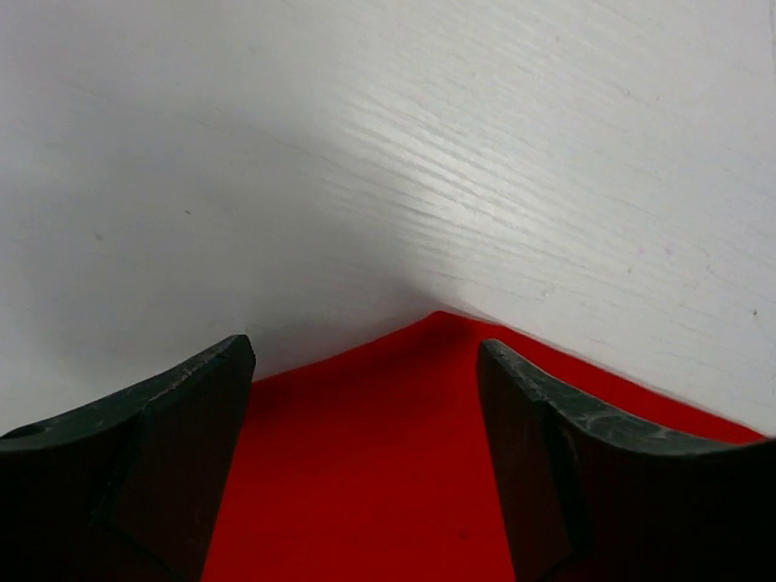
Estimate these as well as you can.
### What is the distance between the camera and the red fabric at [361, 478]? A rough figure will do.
Approximately 7in.

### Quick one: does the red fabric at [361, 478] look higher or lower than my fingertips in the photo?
Lower.

